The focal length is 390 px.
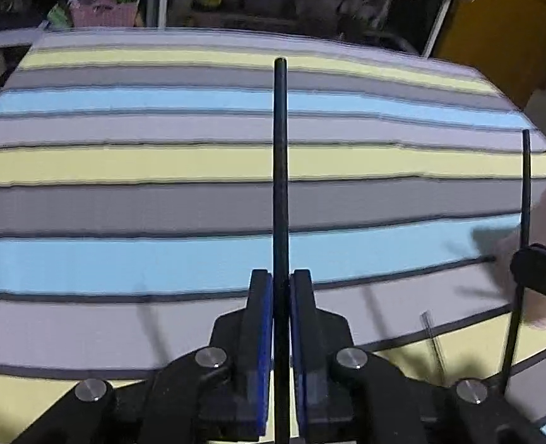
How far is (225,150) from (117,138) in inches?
4.05

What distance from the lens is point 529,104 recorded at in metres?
2.403

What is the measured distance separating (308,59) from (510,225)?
1.133 ft

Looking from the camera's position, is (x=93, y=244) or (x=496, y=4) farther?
(x=496, y=4)

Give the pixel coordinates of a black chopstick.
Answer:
(282, 182)

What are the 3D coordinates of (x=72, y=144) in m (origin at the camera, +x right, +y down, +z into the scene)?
(-0.185, -0.067, 0.317)

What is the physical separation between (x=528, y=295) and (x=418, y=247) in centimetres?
11.3

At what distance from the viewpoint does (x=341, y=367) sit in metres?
0.080

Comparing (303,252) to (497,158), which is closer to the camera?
(303,252)

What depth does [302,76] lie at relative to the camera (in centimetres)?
46.7

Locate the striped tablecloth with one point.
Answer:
(99, 194)

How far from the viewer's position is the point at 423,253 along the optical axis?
0.309 m

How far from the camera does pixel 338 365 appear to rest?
8.1 cm

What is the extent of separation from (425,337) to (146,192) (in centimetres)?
24.1

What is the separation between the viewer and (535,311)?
10.71 inches

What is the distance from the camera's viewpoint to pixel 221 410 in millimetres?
73

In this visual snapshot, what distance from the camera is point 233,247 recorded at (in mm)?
283

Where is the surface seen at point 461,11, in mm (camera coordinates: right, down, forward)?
(781, -850, 1285)

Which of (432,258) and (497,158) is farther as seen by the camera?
(497,158)
